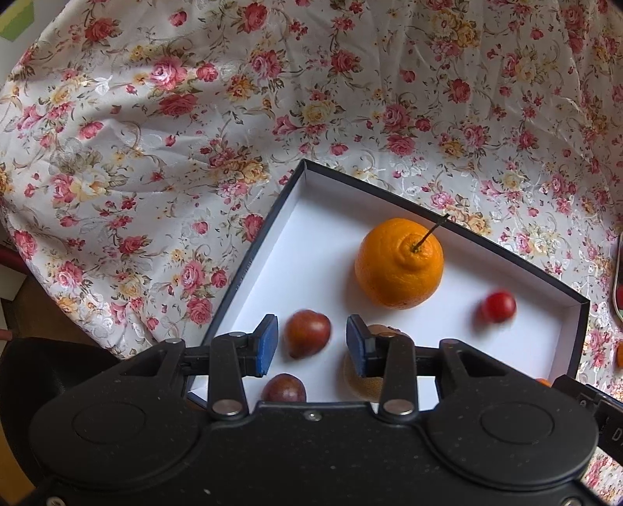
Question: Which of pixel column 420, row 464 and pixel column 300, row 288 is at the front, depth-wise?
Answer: pixel column 420, row 464

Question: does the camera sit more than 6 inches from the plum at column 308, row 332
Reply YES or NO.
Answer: YES

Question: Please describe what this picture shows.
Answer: A black robotic gripper is positioned over a white tray with dark edges that holds an orange fruit and several smaller red and brownish fruits, all resting on a floral cloth.

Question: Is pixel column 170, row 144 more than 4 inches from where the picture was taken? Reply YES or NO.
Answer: YES

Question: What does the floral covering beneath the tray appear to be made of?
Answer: Printed fabric

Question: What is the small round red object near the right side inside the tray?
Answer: Apparently a cherry tomato

